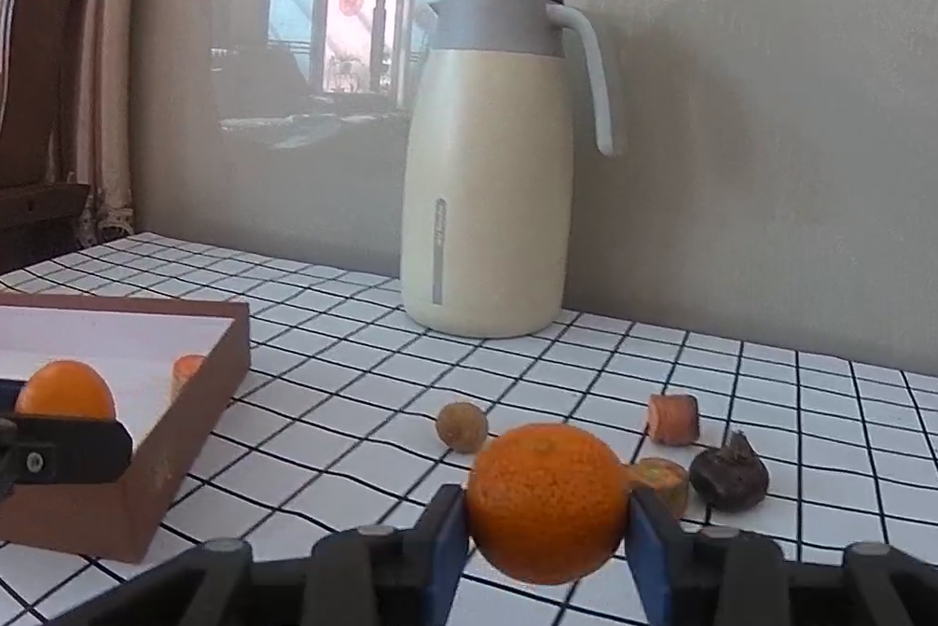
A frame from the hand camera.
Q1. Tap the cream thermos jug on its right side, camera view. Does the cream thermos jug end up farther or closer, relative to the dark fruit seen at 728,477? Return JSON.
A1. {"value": "farther"}

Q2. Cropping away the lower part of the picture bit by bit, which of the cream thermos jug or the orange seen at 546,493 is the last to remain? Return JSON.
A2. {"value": "the cream thermos jug"}

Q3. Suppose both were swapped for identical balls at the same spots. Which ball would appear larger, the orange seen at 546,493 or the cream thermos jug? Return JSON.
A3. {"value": "the orange"}

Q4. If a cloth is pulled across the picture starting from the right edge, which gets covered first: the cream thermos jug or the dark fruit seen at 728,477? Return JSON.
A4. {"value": "the dark fruit"}

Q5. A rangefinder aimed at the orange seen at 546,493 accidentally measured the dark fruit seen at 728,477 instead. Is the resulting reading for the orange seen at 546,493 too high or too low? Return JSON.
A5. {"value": "too high"}

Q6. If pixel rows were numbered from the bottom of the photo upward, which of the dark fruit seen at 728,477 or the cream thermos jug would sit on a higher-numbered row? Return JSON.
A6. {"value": "the cream thermos jug"}

